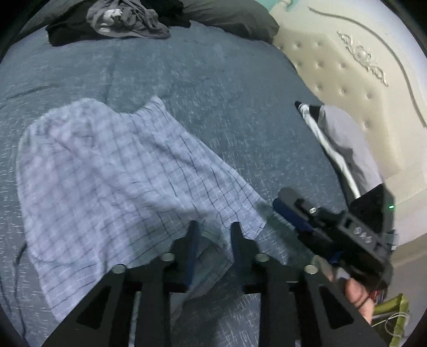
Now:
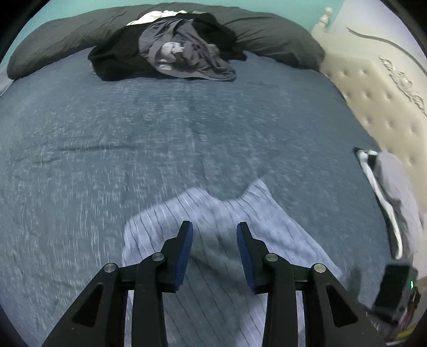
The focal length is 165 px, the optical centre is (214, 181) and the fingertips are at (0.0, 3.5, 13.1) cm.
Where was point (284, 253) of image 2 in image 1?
[176, 164]
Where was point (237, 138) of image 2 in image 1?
[147, 72]
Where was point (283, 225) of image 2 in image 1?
[179, 138]
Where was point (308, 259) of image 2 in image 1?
[215, 179]
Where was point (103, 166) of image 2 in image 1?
[32, 102]
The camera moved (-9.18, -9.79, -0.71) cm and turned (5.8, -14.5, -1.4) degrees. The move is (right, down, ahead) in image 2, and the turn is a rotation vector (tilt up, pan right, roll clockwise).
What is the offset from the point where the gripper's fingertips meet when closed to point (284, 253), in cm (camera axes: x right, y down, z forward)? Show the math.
Match in image 1: (176, 164)
Lens distortion: too large to triangulate
Estimated depth ≈ 19.8 cm
Right of the camera ≈ 9.6 cm
Down from the camera ≈ 9.9 cm
From the fingertips = (right, down, depth) − fingertips = (9.6, 9.9, 19.8) − (0.0, 3.5, 13.1) = (9.6, 6.4, 6.7) cm
Would the fingertips close on that exact spot? no
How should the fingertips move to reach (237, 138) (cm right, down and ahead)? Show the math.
Match in image 1: (147, 72)
Lens distortion: too large to triangulate
Estimated depth ≈ 28.3 cm
Right of the camera ≈ 4.0 cm
Down from the camera ≈ -7.7 cm
From the fingertips = (right, down, depth) − fingertips = (4.0, -7.7, 28.3) − (0.0, 3.5, 13.1) = (4.0, -11.2, 15.2) cm
Would the fingertips close on that exact spot? no
